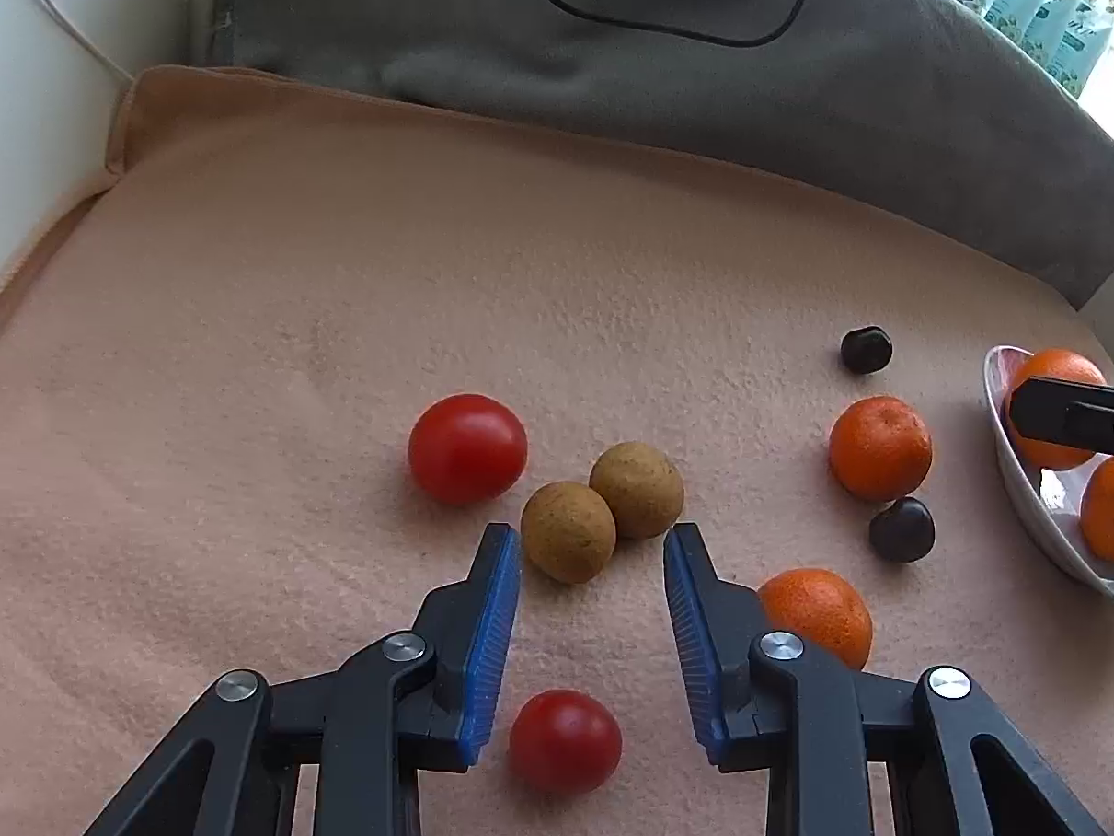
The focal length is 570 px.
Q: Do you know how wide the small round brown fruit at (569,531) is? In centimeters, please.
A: 2.6
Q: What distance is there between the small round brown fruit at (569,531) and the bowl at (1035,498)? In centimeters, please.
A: 19.3
